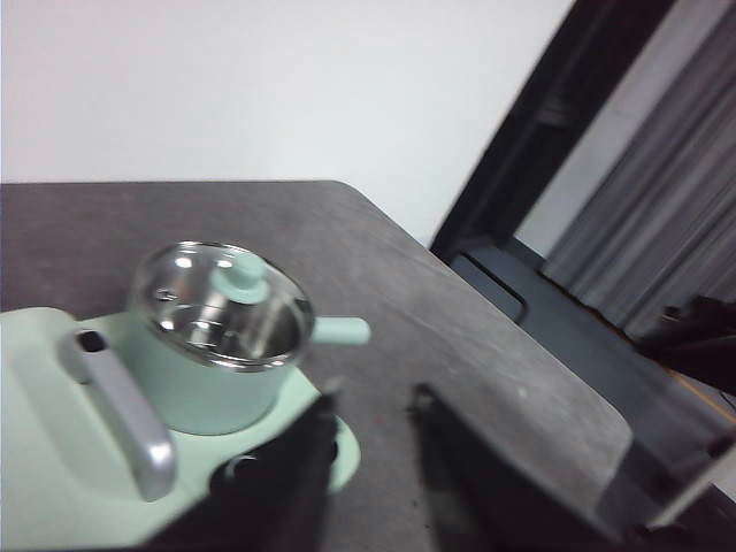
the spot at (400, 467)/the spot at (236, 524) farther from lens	the spot at (400, 467)
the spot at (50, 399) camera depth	15 inches
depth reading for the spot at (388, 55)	40 inches
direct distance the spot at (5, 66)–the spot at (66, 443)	19 inches
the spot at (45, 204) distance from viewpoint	26 inches
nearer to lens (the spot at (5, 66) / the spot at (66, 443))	the spot at (66, 443)
